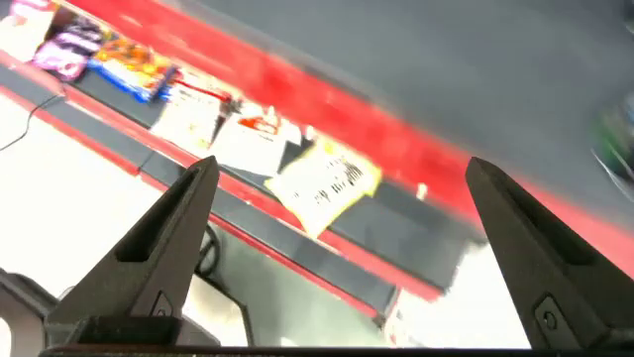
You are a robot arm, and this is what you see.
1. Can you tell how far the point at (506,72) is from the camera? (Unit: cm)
Depth: 21.7 cm.
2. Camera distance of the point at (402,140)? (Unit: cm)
20.4 cm or so.
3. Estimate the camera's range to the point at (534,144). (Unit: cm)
Around 19.6 cm.
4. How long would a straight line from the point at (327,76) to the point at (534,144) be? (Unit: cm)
I get 13.3 cm.
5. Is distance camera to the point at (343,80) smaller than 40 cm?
Yes
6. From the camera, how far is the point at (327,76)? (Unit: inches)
I'd estimate 8.1 in.
